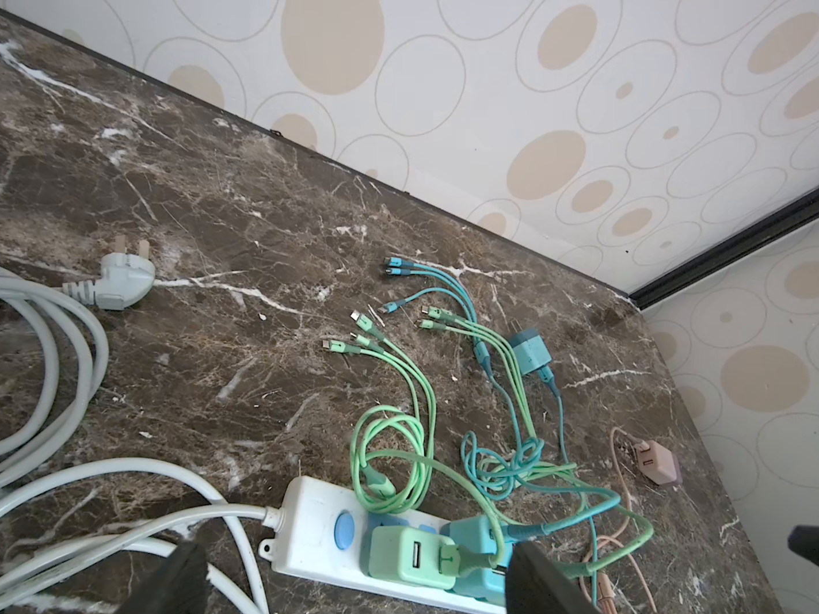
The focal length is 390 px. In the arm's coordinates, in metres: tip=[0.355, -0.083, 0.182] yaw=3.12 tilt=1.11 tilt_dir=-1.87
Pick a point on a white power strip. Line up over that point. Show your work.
White power strip: at (304, 552)
Where the gripper would land: (206, 594)
Error right in the image ≈ 0.047 m
Error up in the image ≈ 0.019 m
Image right, in the arm's axes = (cos(yaw), sin(yaw)) = (cos(3.12), sin(3.12)) = (-1.000, 0.022)
Image up, in the arm's axes = (-sin(yaw), cos(yaw)) = (-0.022, -1.000)
Move = error right × image right + error up × image up = 0.047 × (-1.000, 0.022) + 0.019 × (-0.022, -1.000) = (-0.047, -0.018) m
Target = tip + move = (0.355, -0.083) + (-0.047, -0.018) = (0.308, -0.101) m
Length of the move = √((-0.047)² + (-0.018)²) = 0.050 m
Lined up already (within 0.02 m)? 0.050 ≥ 0.02, so no
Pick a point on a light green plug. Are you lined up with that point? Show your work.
Light green plug: at (407, 550)
Where the gripper would land: (206, 594)
Error right in the image ≈ 0.090 m
Error up in the image ≈ 0.018 m
Image right, in the arm's axes = (cos(yaw), sin(yaw)) = (cos(3.12), sin(3.12)) = (-1.000, 0.022)
Image up, in the arm's axes = (-sin(yaw), cos(yaw)) = (-0.022, -1.000)
Move = error right × image right + error up × image up = 0.090 × (-1.000, 0.022) + 0.018 × (-0.022, -1.000) = (-0.090, -0.016) m
Target = tip + move = (0.355, -0.083) + (-0.090, -0.016) = (0.265, -0.099) m
Length of the move = √((-0.090)² + (-0.016)²) = 0.091 m
Lined up (within 0.02 m)? 0.091 ≥ 0.02, so no
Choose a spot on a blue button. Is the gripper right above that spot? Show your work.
Blue button: at (346, 523)
Where the gripper would land: (206, 594)
Error right in the image ≈ 0.072 m
Error up in the image ≈ 0.036 m
Image right, in the arm's axes = (cos(yaw), sin(yaw)) = (cos(3.12), sin(3.12)) = (-1.000, 0.022)
Image up, in the arm's axes = (-sin(yaw), cos(yaw)) = (-0.022, -1.000)
Move = error right × image right + error up × image up = 0.072 × (-1.000, 0.022) + 0.036 × (-0.022, -1.000) = (-0.073, -0.034) m
Target = tip + move = (0.355, -0.083) + (-0.073, -0.034) = (0.282, -0.117) m
Length of the move = √((-0.073)² + (-0.034)²) = 0.081 m
Lined up (within 0.02 m)? 0.081 ≥ 0.02, so no
